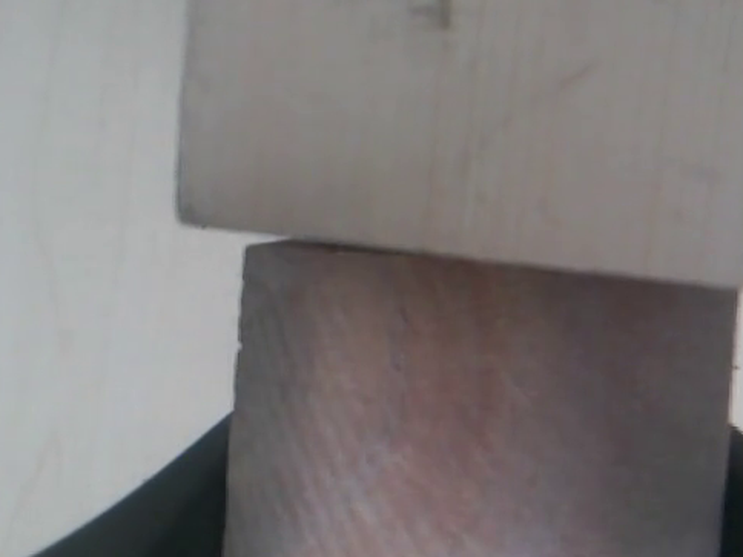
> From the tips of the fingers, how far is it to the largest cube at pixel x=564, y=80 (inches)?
2.7 in
